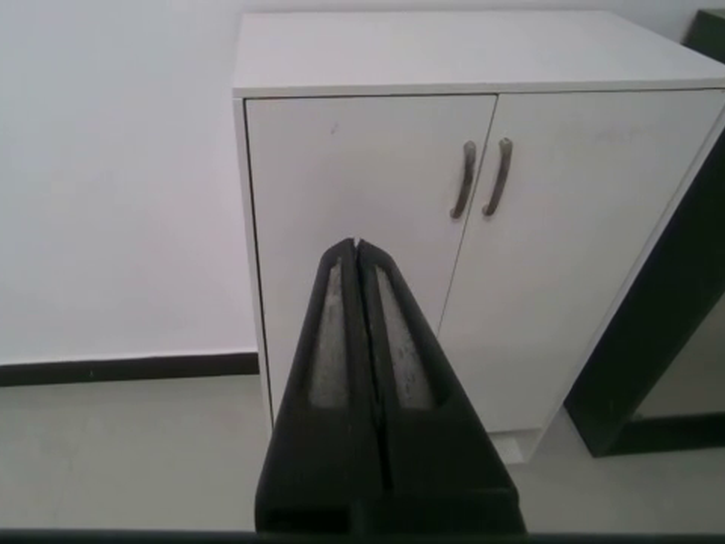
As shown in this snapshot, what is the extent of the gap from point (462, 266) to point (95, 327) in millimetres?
685

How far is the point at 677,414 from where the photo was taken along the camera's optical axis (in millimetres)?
931

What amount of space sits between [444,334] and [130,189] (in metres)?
0.492

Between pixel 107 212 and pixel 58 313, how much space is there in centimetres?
25.6

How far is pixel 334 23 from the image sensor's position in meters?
0.549

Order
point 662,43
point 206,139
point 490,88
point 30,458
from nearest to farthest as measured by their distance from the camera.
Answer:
point 490,88 → point 662,43 → point 206,139 → point 30,458

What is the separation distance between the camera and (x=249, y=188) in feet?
1.446

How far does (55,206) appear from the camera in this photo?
69.5cm

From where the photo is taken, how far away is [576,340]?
2.288ft

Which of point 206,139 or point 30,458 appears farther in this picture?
point 30,458

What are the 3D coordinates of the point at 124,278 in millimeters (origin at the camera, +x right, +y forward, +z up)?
(-406, 807, -11)

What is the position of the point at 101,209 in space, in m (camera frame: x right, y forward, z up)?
(-0.394, 0.712, 0.095)

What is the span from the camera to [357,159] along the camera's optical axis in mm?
451

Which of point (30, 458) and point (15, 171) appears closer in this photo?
point (15, 171)

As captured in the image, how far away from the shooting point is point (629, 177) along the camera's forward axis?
52.7 centimetres

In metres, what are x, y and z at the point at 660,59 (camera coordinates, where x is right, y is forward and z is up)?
(0.286, 0.506, 0.205)

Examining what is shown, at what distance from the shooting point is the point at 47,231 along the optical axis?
72.1 centimetres

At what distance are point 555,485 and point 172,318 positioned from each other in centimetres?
76.2

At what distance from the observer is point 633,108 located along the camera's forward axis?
0.473 metres

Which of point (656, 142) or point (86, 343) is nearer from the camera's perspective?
point (656, 142)

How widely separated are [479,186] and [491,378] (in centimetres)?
33.9

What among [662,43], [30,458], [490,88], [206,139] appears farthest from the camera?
[30,458]

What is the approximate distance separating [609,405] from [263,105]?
782 mm
